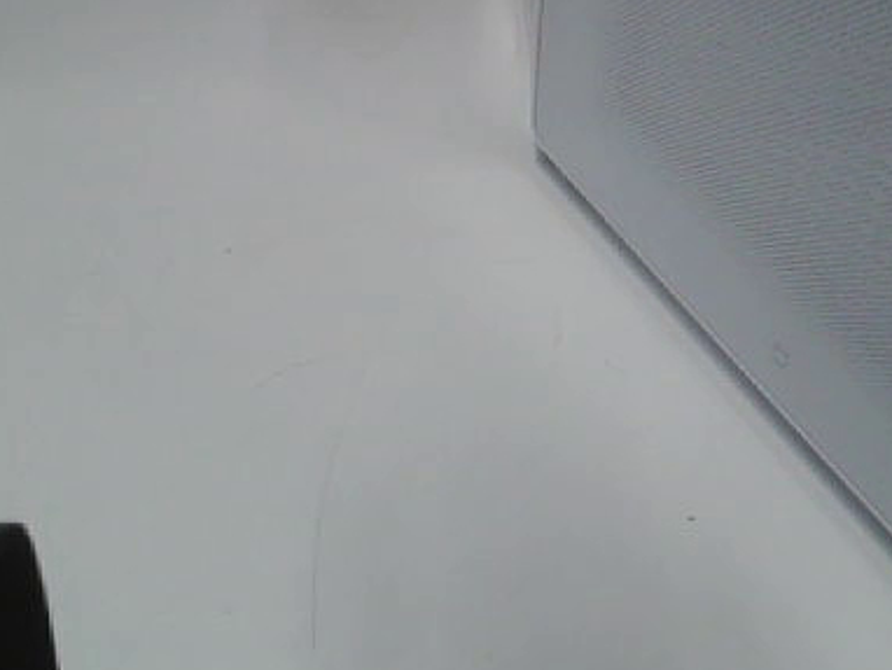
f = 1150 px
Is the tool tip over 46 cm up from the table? No
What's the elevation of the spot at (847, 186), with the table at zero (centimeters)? 12 cm
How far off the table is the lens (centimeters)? 36 cm
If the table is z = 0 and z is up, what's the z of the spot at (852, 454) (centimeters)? 2 cm
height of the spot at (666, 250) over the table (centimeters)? 2 cm
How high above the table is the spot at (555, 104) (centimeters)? 4 cm
